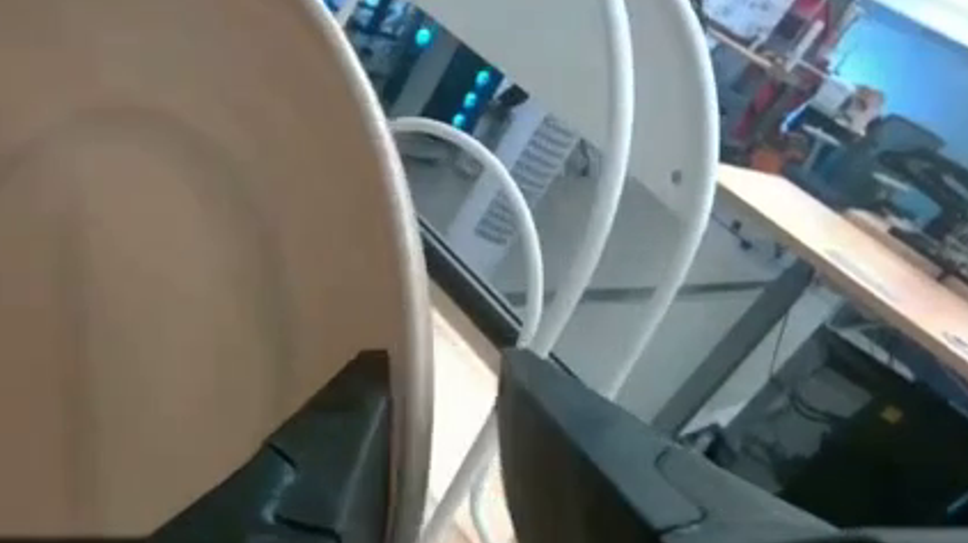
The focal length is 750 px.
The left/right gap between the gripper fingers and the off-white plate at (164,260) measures 6.1 cm to the left.
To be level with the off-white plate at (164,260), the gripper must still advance 5.5 cm.
